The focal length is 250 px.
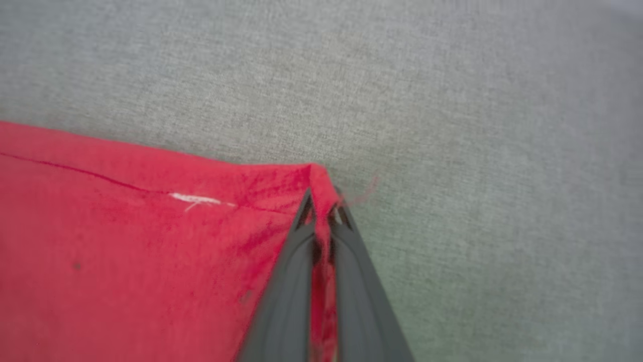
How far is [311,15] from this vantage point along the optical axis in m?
0.14

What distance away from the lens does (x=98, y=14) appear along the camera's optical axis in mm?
136

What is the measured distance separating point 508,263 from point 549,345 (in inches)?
1.81

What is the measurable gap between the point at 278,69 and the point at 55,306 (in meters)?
0.15

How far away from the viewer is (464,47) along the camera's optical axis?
0.478 feet

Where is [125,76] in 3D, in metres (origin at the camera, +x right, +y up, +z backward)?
(-0.103, 0.054, -0.127)

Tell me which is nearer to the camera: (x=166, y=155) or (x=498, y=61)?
(x=166, y=155)

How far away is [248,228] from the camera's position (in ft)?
0.35

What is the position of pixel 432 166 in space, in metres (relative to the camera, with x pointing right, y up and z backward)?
(0.059, 0.006, -0.128)

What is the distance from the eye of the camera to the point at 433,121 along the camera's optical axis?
0.436ft

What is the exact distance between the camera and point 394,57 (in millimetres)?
140

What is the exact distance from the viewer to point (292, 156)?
0.12 meters

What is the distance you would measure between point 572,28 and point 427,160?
0.15 metres

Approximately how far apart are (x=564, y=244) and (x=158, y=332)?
20.0 cm

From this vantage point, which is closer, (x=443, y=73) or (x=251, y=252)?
(x=251, y=252)

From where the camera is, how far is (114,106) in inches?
4.87

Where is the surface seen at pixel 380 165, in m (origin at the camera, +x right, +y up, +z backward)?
(0.031, 0.007, -0.126)

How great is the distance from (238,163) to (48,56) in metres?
0.13

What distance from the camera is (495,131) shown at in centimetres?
13.5

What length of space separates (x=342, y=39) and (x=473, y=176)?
10.5cm
